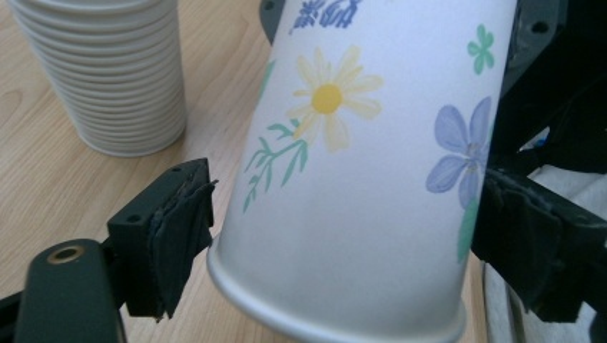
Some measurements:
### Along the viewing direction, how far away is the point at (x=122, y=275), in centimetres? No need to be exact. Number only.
6

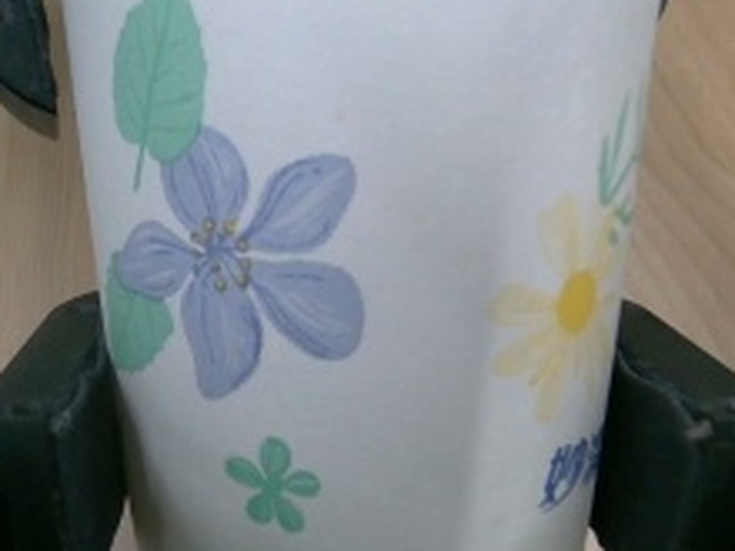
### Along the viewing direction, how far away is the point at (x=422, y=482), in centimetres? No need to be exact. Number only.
7

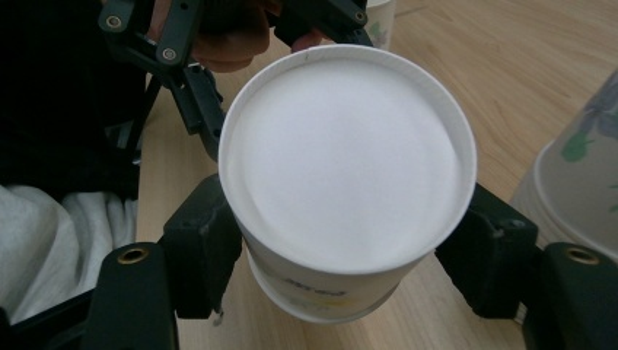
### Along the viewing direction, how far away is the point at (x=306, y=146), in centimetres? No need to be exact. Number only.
8

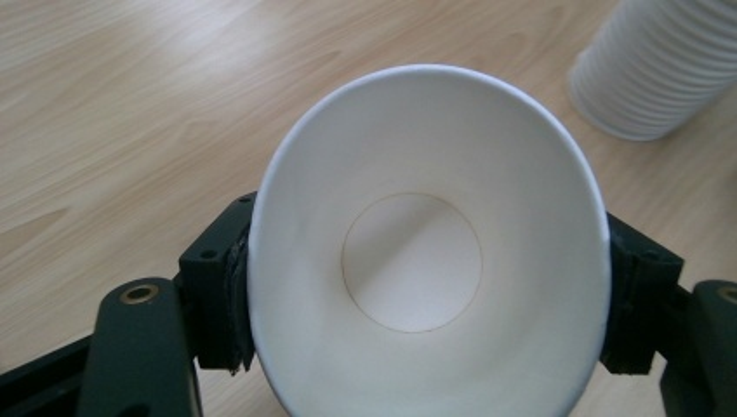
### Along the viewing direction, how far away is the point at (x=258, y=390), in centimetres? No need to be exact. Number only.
16

